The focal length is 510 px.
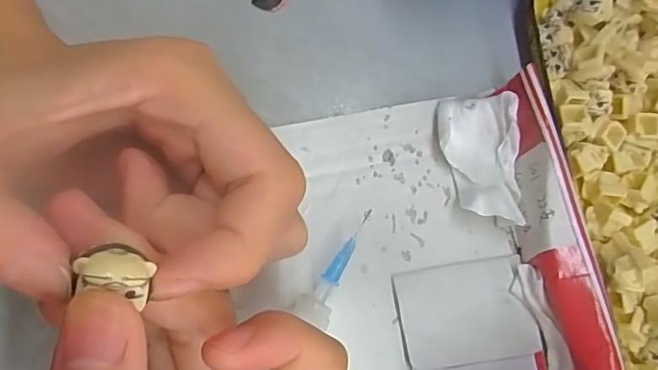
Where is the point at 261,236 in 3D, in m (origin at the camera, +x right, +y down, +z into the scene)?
(-0.015, 0.012, 0.115)

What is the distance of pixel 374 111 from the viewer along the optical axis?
220 millimetres

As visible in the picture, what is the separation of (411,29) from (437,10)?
0.016 meters

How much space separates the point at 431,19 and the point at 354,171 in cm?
8.1

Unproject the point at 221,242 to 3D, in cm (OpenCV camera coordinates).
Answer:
(-2.4, 1.3, 11.3)

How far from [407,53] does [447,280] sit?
101 millimetres

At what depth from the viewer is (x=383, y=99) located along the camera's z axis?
22.2 cm

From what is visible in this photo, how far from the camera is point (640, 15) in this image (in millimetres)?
215

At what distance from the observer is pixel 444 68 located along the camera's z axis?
0.748 ft

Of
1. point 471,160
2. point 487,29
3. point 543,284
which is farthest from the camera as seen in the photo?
point 487,29

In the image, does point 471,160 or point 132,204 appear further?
point 471,160

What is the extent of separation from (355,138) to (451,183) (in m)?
0.044

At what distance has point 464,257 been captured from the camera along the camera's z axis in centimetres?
20.6

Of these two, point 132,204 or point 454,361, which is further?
point 454,361

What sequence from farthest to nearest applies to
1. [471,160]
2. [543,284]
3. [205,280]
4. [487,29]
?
[487,29] → [471,160] → [543,284] → [205,280]

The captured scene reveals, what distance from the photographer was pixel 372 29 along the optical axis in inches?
9.17

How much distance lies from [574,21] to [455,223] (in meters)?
0.100

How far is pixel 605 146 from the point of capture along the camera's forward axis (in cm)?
20.6

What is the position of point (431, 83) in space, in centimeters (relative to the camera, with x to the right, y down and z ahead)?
(4.5, -4.5, 22.5)

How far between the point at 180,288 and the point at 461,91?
0.157 metres

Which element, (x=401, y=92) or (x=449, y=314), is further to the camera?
(x=401, y=92)

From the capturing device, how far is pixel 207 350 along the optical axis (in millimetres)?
120

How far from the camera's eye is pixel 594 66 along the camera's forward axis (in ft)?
0.661
